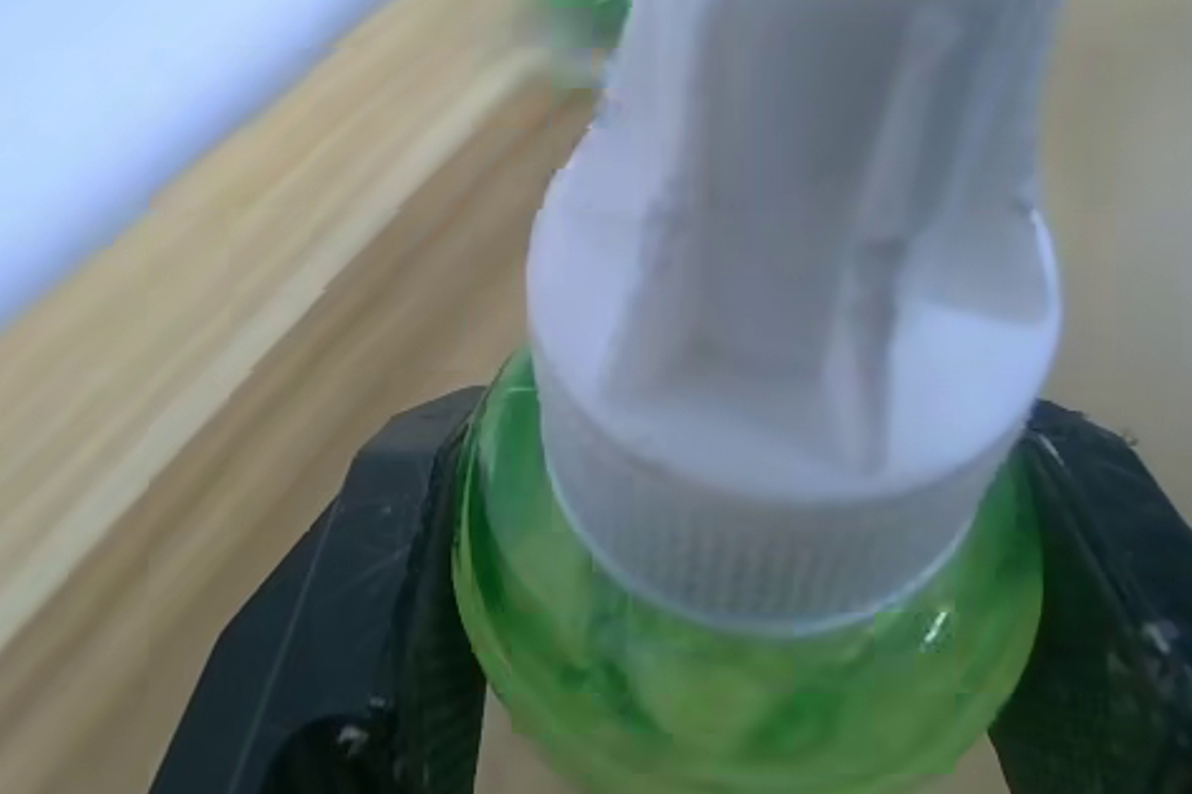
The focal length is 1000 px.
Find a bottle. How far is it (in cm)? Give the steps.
Pixel: (747, 555)
Edge pixels: (527, 270), (1060, 307)
Size in pixels = sqrt((1060 - 527)^2 + (307 - 270)^2) = 534 px
Actual size ≈ 3.2 cm
Depth = focal length * actual size / size in pixels = 1000 * 3.2 / 534 = 6.0 cm
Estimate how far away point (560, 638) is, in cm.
6.5
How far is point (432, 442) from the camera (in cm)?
7.4
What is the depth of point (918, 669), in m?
0.065
